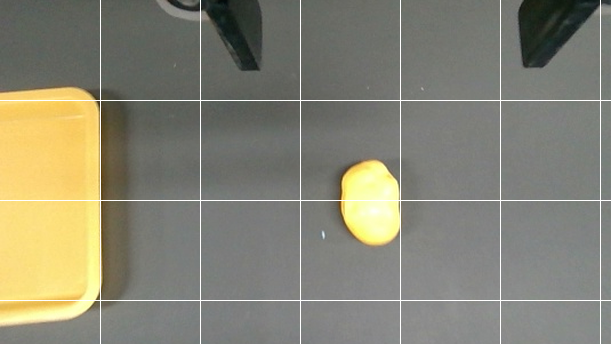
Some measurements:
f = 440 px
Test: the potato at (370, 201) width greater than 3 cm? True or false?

true

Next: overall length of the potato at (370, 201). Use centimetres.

9.6 cm

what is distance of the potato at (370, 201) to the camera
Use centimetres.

48.0 cm

